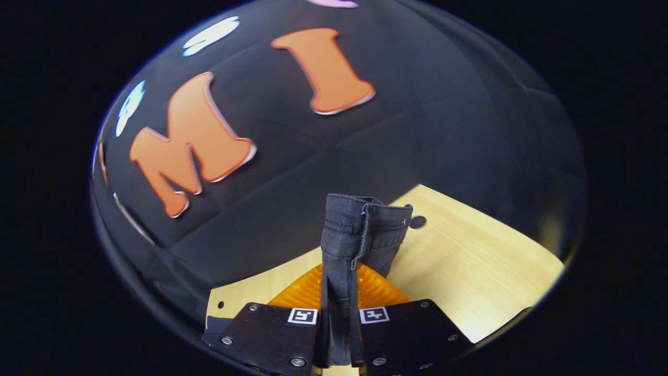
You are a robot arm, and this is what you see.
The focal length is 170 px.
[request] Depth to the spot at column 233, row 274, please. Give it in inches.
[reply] Approximately 18.3 inches.
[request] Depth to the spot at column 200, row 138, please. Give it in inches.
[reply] Approximately 10.2 inches.
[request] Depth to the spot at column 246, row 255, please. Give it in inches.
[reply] Approximately 17.4 inches.
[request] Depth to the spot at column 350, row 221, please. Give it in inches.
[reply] Approximately 4.5 inches.
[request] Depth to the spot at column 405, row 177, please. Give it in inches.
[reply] Approximately 20.1 inches.
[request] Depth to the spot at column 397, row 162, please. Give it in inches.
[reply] Approximately 18.6 inches.
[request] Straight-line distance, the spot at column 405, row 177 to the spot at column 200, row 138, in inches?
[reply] Straight line: 23.2 inches.
